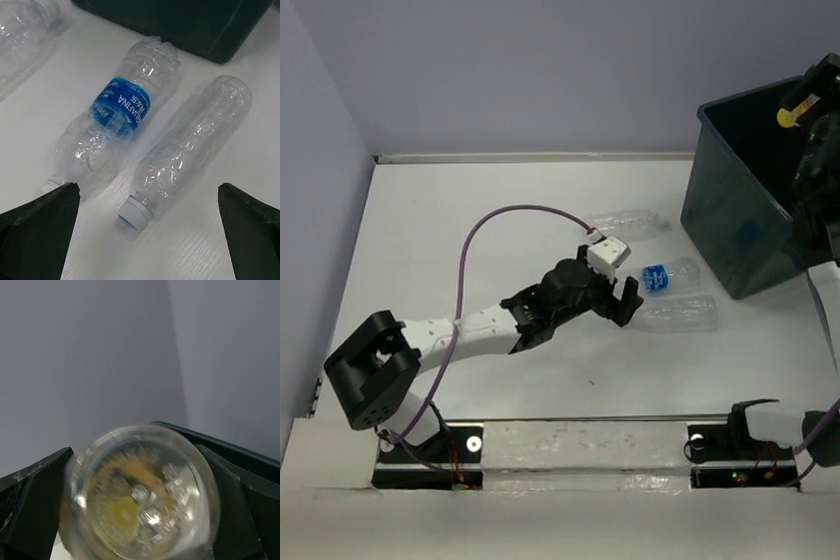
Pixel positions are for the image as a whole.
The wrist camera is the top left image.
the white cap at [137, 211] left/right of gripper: left
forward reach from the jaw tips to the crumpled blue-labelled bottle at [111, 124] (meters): 0.11
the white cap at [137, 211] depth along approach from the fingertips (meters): 0.04
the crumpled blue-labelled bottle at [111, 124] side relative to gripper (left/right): left
